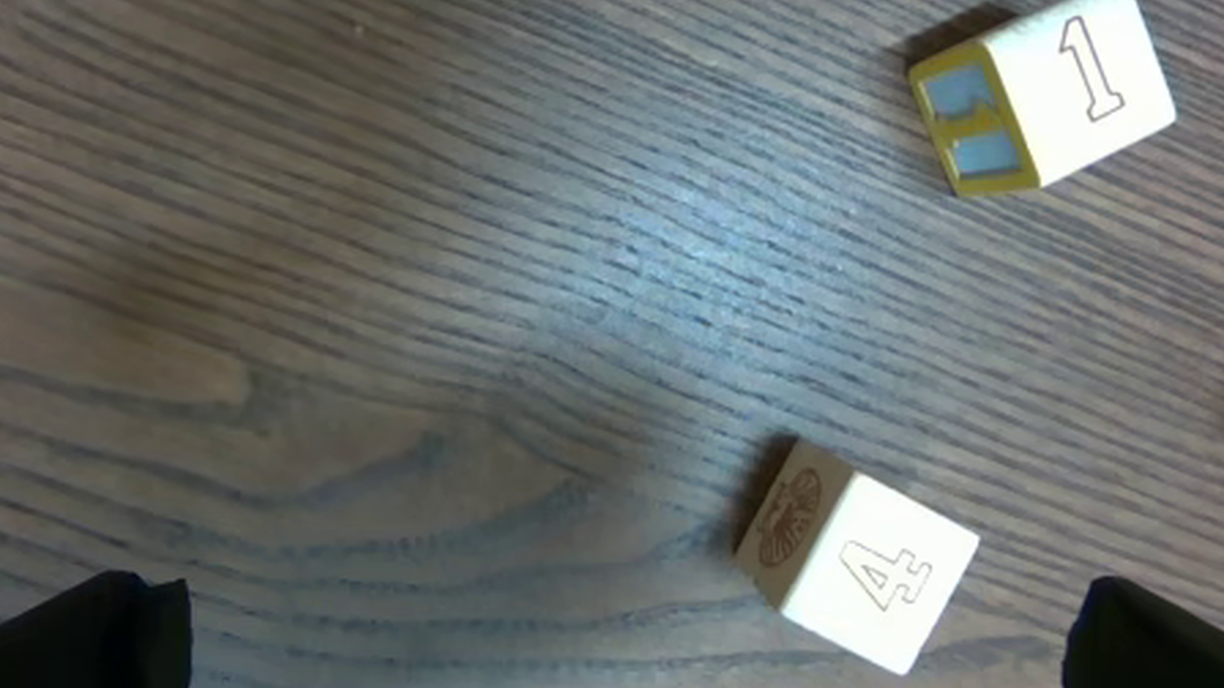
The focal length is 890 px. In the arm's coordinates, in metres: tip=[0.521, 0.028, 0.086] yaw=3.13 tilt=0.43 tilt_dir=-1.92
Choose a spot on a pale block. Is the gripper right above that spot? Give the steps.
Pale block: at (853, 558)
Going straight down, the gripper lands at: (523, 457)
Error right in the image ~ 0.059 m
Error up in the image ~ -0.013 m
Image right, in the arm's axes = (cos(yaw), sin(yaw)) = (cos(3.13), sin(3.13)) = (-1.000, 0.012)
Image up, in the arm's axes = (-sin(yaw), cos(yaw)) = (-0.012, -1.000)
Move = error right * image right + error up * image up = 0.059 * (-1.000, 0.012) + (-0.013) * (-0.012, -1.000) = (-0.059, 0.014) m
New position = tip + move = (0.521, 0.028) + (-0.059, 0.014) = (0.462, 0.042) m
Length of the move = sqrt((-0.059)**2 + 0.014**2) = 0.061 m
Lined up (within 0.02 m)? 0.061 >= 0.02, so no
